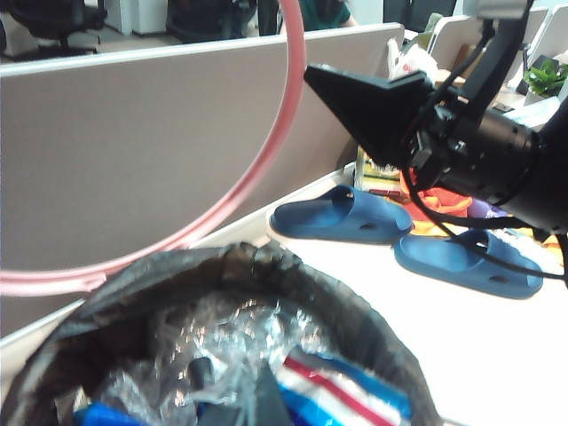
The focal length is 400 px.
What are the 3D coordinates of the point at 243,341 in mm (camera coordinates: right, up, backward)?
(-35, -93, -294)

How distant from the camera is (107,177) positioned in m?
0.475

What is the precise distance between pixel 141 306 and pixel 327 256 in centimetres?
50.0

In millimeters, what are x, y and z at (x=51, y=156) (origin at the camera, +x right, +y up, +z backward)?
(-242, 58, -410)

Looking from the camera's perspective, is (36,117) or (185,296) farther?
(36,117)

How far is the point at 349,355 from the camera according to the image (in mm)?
301

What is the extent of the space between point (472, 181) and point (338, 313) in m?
0.138

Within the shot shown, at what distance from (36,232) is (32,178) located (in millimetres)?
68

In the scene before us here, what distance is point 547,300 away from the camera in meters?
0.750

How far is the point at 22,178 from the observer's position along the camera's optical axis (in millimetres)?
399

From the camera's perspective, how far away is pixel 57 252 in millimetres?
477

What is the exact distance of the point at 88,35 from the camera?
118.70 inches

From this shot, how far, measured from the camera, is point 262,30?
1.949m

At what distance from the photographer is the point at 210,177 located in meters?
0.616

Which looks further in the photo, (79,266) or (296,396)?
(79,266)

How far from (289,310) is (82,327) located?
0.148 meters

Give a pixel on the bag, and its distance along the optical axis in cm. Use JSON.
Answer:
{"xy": [293, 275], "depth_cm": 33.0}

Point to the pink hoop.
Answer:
[256,160]

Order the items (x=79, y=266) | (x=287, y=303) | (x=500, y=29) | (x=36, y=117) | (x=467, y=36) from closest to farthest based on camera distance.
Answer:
(x=500, y=29), (x=287, y=303), (x=36, y=117), (x=79, y=266), (x=467, y=36)

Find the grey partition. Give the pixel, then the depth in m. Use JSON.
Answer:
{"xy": [134, 150], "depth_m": 0.481}
